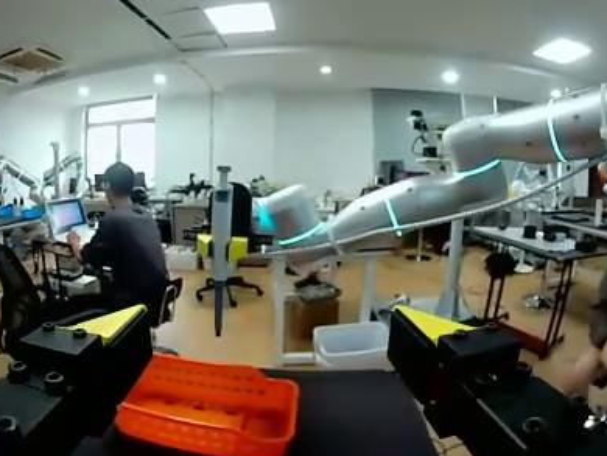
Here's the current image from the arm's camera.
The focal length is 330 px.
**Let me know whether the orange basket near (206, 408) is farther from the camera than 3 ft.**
no

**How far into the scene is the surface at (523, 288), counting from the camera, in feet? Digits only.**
10

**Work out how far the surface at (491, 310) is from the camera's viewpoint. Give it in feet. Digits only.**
8

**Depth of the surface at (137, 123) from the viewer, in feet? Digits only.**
16

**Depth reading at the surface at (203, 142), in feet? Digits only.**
16

